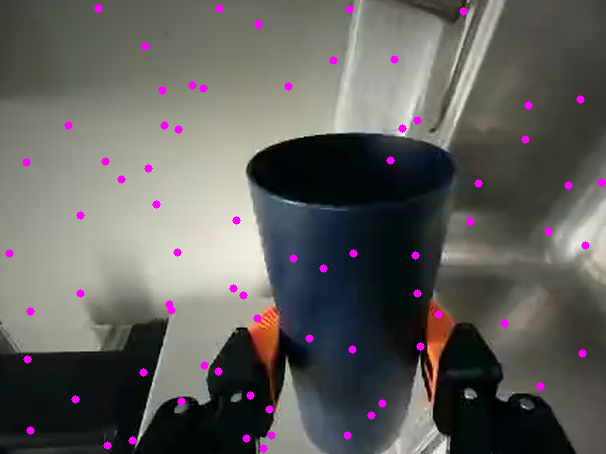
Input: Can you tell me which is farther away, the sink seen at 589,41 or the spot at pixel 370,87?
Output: The spot at pixel 370,87.
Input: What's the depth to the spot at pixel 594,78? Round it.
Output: 11 inches.
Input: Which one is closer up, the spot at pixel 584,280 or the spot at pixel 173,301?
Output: The spot at pixel 584,280.
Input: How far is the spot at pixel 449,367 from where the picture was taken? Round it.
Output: 5 inches.
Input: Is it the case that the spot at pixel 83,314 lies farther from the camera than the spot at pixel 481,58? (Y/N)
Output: Y.
